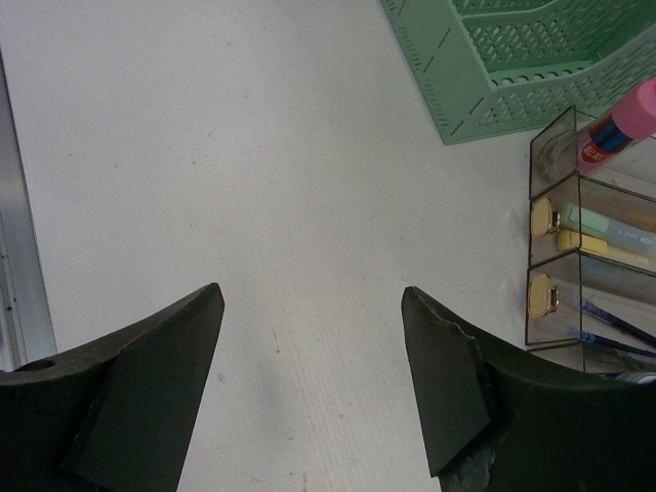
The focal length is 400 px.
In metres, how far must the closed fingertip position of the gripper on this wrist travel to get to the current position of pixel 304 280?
0.200

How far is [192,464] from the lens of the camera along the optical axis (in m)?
0.286

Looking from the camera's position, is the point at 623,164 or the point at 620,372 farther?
the point at 623,164

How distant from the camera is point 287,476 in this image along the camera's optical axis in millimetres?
296

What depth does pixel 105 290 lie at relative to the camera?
12.26 inches

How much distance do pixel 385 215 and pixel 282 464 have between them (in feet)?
0.757

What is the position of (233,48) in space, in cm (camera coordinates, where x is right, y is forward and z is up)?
(-9.8, 41.1, 21.0)

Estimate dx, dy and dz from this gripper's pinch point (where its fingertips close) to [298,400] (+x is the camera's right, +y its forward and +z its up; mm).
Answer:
(-17, 166, -100)

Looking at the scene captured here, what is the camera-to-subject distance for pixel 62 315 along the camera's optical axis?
0.983ft

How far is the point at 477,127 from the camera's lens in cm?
40.6

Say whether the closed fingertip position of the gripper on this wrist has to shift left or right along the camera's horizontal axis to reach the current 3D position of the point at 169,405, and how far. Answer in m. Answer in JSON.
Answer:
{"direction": "left", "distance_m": 0.035}

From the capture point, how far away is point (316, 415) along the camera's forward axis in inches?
12.37

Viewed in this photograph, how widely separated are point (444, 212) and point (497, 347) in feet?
1.071

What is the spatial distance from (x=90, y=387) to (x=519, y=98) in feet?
1.357

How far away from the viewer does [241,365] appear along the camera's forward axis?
1.033 ft

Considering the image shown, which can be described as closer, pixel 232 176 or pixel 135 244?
pixel 135 244

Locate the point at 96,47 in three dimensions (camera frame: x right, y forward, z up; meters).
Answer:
(-0.221, 0.378, 0.195)

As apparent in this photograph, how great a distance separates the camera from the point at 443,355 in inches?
3.94

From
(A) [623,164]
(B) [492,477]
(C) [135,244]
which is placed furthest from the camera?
(A) [623,164]

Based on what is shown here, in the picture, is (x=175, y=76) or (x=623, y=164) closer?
(x=175, y=76)

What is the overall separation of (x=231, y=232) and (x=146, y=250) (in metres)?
0.070

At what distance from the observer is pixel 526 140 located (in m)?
0.456

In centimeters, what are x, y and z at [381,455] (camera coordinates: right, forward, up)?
(4.2, 31.5, -16.1)

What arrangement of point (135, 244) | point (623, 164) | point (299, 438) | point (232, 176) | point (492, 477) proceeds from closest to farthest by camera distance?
point (492, 477) < point (299, 438) < point (135, 244) < point (232, 176) < point (623, 164)

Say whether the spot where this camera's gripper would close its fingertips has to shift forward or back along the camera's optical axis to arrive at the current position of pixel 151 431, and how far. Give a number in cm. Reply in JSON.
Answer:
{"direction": "back", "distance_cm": 5.7}

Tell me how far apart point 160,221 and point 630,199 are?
0.441 m

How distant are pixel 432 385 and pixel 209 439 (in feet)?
0.784
